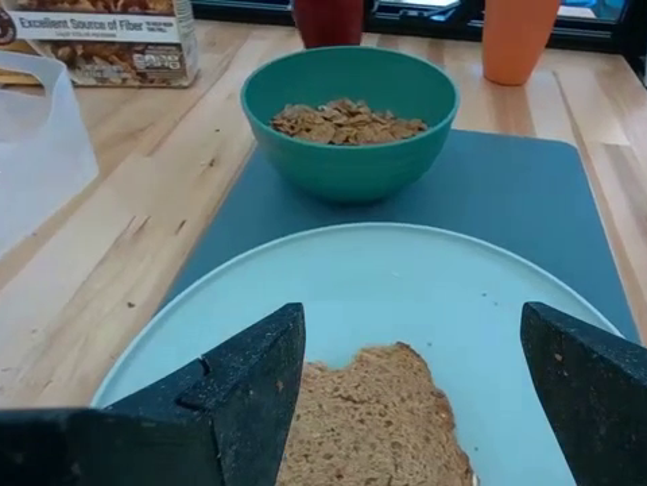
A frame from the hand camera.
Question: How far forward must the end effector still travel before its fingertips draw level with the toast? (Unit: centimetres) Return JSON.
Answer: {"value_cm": 5.6}

